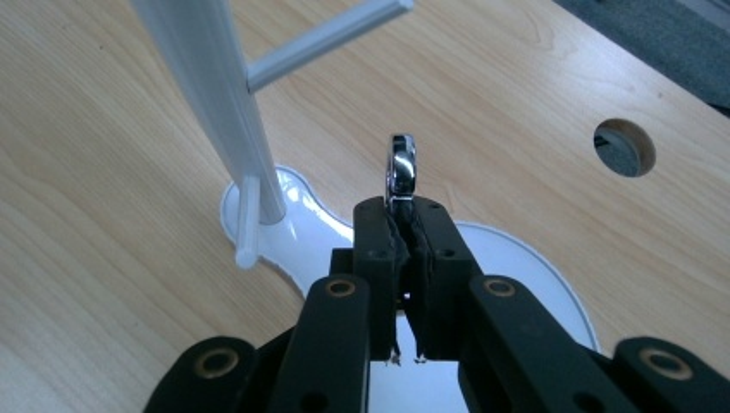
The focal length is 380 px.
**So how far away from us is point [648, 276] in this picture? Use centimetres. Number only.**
25.3

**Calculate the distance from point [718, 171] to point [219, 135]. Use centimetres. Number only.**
35.8

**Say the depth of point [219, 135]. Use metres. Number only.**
0.125

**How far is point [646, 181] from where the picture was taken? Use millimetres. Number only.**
276

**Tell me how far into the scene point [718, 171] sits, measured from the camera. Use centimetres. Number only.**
28.5

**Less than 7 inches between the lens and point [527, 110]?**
no

